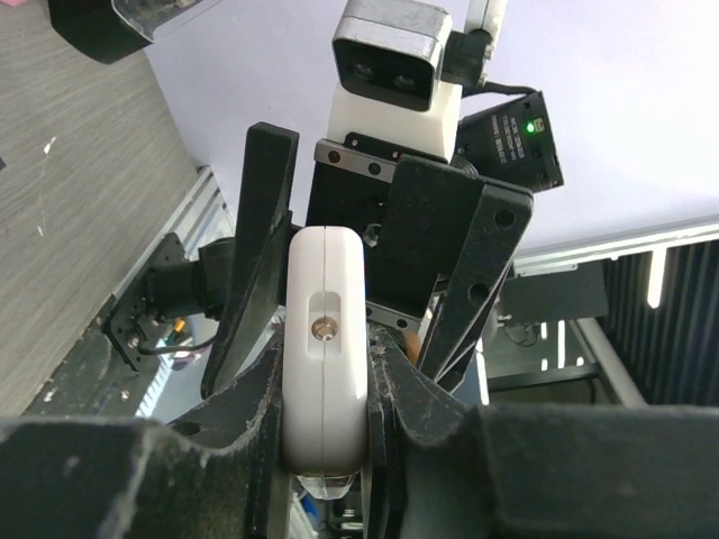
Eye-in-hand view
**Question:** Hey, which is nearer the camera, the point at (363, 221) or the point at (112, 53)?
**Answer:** Pretty sure it's the point at (363, 221).

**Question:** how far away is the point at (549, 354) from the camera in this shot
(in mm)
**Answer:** 5177 millimeters.

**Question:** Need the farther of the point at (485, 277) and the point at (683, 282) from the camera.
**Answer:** It's the point at (683, 282).

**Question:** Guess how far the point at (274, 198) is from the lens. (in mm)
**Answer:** It's about 215 millimeters away.

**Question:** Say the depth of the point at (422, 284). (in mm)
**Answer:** 238 millimeters from the camera.

